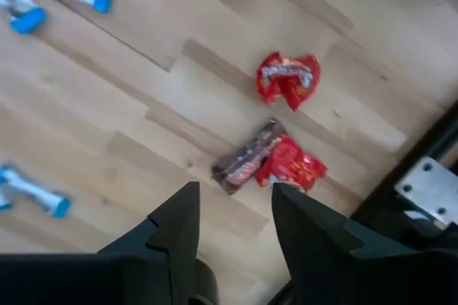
| TCP lateral offset to the red packet at (291,168) | 70 millimetres to the right. |
| sensor-to-red packet at (291,168) distance | 302 millimetres. |
